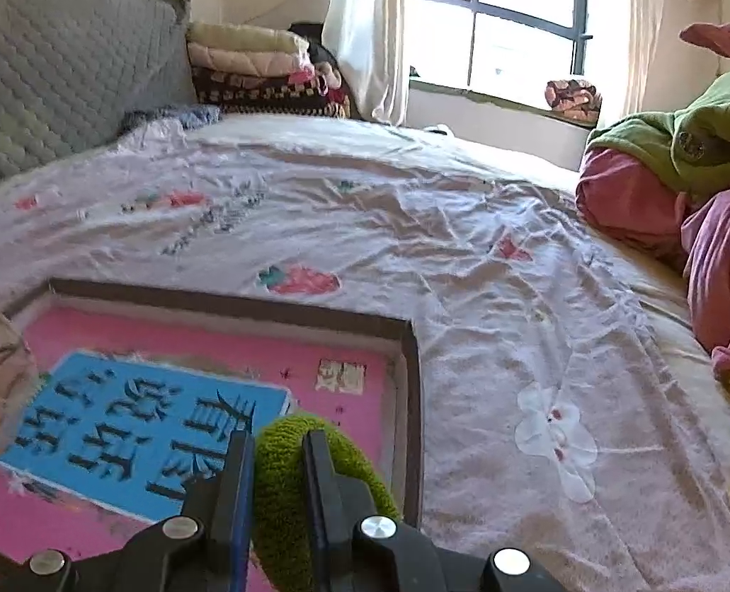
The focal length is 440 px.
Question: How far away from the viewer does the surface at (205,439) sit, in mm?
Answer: about 214 millimeters

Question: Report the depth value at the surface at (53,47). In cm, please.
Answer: about 78.1 centimeters

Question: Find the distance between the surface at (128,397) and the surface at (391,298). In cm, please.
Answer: about 24.6 centimeters

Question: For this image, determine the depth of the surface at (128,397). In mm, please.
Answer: about 230 millimeters

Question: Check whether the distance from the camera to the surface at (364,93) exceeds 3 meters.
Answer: no

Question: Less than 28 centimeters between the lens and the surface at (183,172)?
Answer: no

